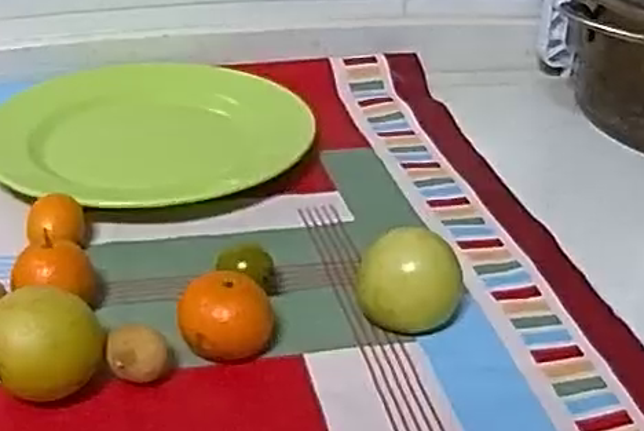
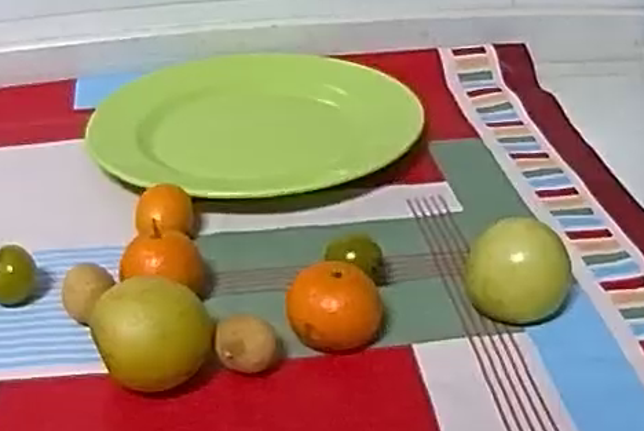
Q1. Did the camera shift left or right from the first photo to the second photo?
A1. Left.

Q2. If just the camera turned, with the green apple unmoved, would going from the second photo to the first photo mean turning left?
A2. No.

